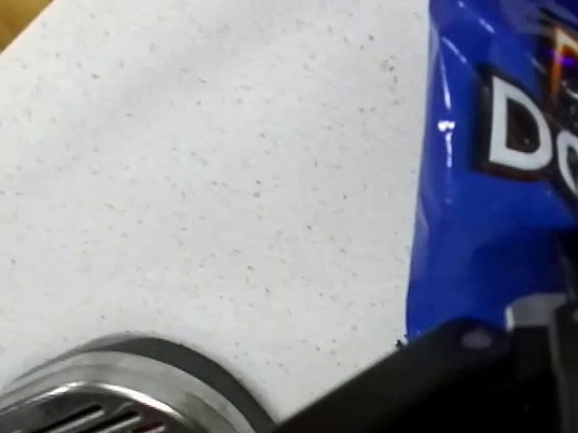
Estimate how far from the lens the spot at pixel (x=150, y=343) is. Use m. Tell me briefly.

Maybe 0.434 m.

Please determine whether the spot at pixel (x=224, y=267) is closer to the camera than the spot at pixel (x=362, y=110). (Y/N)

N

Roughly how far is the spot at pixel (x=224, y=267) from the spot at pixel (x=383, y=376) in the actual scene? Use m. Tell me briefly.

Roughly 0.280 m in a straight line.

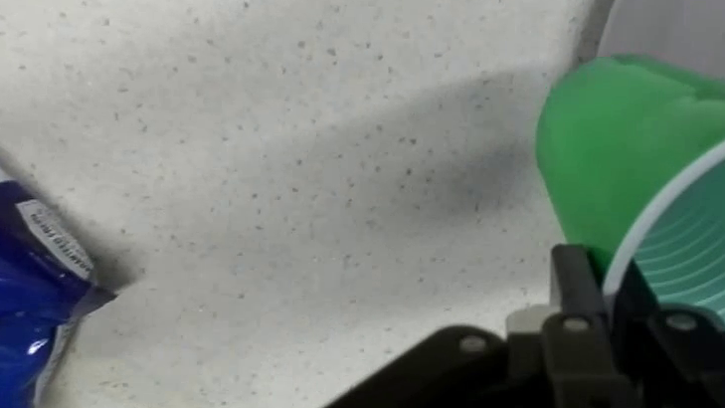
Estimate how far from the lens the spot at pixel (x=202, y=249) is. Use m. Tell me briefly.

Maybe 0.346 m.

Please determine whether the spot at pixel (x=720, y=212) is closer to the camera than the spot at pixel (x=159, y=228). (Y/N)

Y

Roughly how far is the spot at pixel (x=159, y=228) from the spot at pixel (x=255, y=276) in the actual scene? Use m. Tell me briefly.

Roughly 0.047 m in a straight line.

